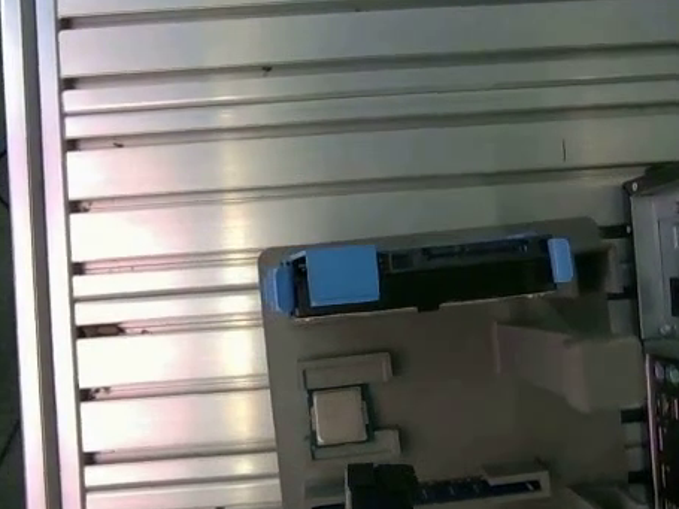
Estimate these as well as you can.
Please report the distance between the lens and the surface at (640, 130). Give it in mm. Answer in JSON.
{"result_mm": 389}
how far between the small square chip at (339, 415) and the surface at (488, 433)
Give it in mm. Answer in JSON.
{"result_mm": 95}
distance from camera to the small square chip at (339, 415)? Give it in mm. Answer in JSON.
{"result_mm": 357}
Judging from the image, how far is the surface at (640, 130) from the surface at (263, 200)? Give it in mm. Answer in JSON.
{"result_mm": 252}
